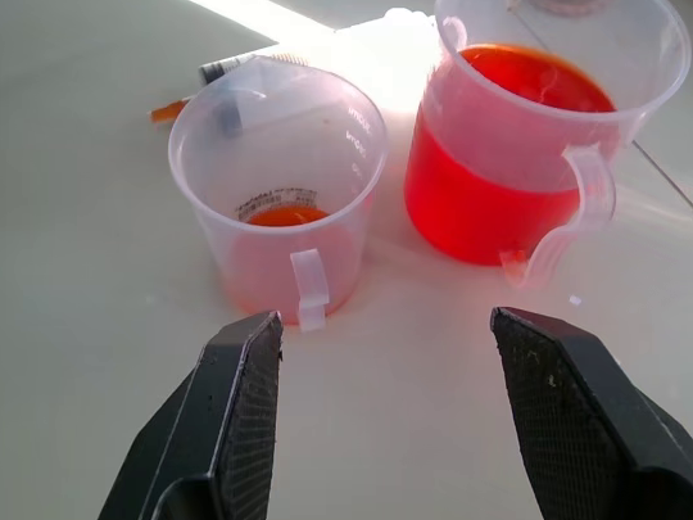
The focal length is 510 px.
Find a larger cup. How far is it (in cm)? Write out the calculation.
Position in the image: (279, 135)
Opposite edges: (241, 305), (296, 65)
Apparent span = sqrt((296 - 241)**2 + (305 - 65)**2) = 246 px
Physical span ~ 10.5 cm
Depth = focal length * physical span / apparent span = 510 * 10.5 / 246 = 21.8 cm
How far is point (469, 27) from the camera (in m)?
0.217
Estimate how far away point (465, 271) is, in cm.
25.7
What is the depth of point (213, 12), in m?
0.330
